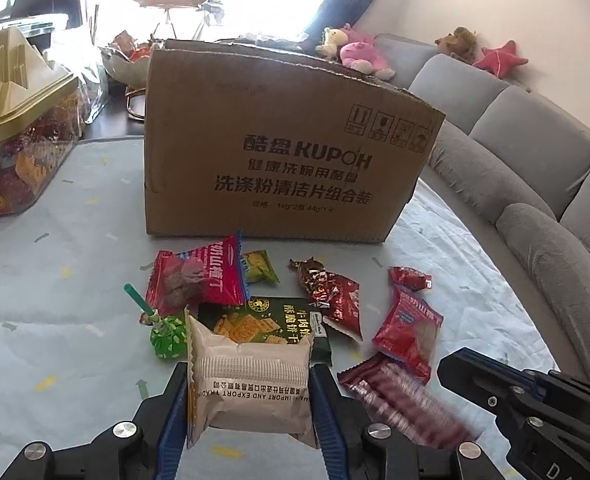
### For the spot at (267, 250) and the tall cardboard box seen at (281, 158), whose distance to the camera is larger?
It would be the spot at (267, 250).

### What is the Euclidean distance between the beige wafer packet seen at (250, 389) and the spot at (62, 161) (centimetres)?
About 37.1 cm apart.

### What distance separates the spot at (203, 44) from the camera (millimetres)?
Maybe 267 mm.

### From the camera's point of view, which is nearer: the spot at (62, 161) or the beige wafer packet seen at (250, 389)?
The nearer one is the beige wafer packet seen at (250, 389).

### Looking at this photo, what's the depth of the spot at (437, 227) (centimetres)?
That's 40.3 cm.

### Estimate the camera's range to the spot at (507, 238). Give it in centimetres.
Close to 81.4 cm.

